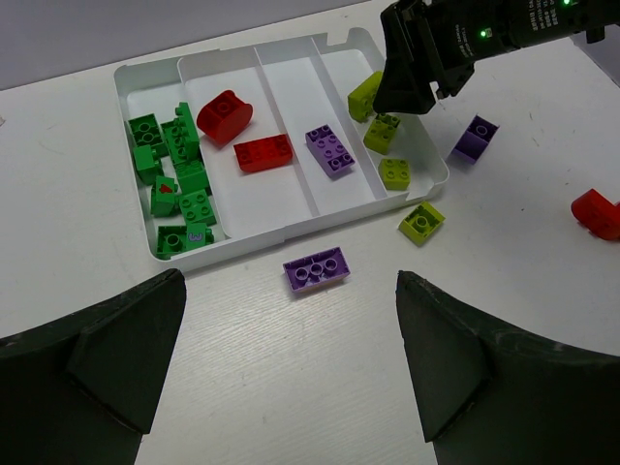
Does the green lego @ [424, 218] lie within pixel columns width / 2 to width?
yes
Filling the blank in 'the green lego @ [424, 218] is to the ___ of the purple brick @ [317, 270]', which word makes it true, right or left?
right
